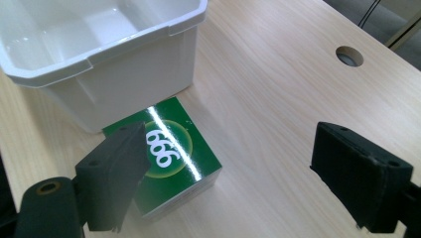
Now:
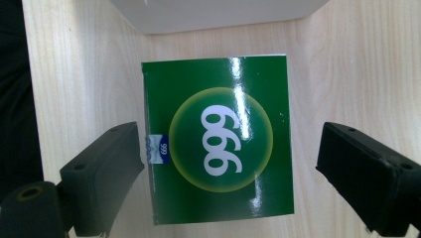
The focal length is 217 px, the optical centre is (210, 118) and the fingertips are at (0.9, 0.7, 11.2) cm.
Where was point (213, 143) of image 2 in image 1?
[157, 150]
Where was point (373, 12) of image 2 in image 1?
[225, 69]
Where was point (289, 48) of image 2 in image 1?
[191, 104]
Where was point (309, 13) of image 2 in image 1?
[190, 82]
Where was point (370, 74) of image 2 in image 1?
[243, 97]
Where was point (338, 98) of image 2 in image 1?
[235, 117]
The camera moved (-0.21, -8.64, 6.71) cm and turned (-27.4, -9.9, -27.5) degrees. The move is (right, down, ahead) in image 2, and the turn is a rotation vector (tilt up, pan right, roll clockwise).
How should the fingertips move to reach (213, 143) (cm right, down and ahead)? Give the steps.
Match in image 1: (157, 150)
Lens distortion: small
Corrected for the turn = (157, 150) rotated by (27.4, 9.9, 27.5) degrees = (209, 27)
Parallax in y = 27 - 143 = -116 px
Pixels from centre = 27 - 118 = -91 px
Depth = (focal length · move down - pixels from centre · move ahead) / parallax = (217 · (-8.64) - (-91) · 6.71) / (-116) = (-1874.88 - (-610.61)) / (-116) = -1264.27 / (-116) = 10.9 cm
Right of the camera = (x - centre x) · depth / focal length = (213 - 210) · 10.9 / 217 = 0.2 cm
Down from the camera = (y - centre y) · depth / focal length = (143 - 118) · 10.9 / 217 = 1.3 cm
Offset = (right, down, depth) - fingertips = (0.2, 1.3, 10.9) - (0.9, 0.7, 11.2) = (-0.7, 0.6, -0.3) cm
Would closing now pinch that exact spot? yes
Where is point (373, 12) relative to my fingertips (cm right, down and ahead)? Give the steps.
Match in image 1: (225, 69)
Lens distortion: small
Corrected for the turn = (225, 69) rotated by (27.4, 9.9, 27.5) degrees = (329, -36)
Parallax in y = -36 - 12 = -48 px
Pixels from centre = -36 - 118 = -154 px
Depth = (focal length · move down - pixels from centre · move ahead) / parallax = (217 · (-8.64) - (-154) · 6.71) / (-48) = (-1874.88 - (-1033.34)) / (-48) = -841.54 / (-48) = 17.5 cm
Right of the camera ≈ 13.4 cm
Down from the camera ≈ -8.7 cm
Offset = (right, down, depth) - fingertips = (13.4, -8.7, 17.5) - (0.9, 0.7, 11.2) = (12.5, -9.4, 6.3) cm
Would closing now pinch that exact spot? no
